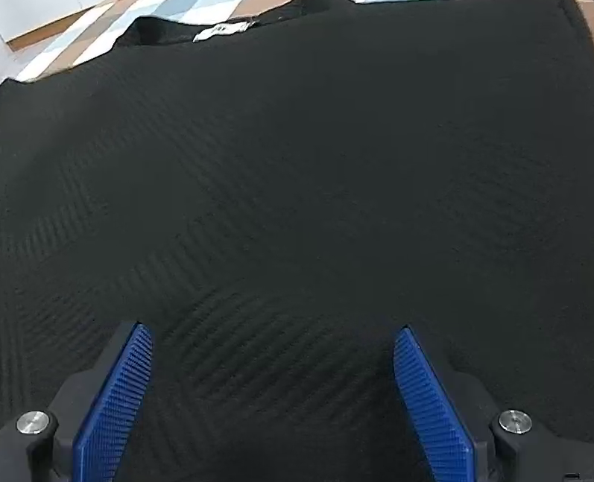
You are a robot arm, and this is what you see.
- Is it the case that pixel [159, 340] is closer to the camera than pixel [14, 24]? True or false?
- true
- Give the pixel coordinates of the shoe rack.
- This photo doesn't show any shoe rack.
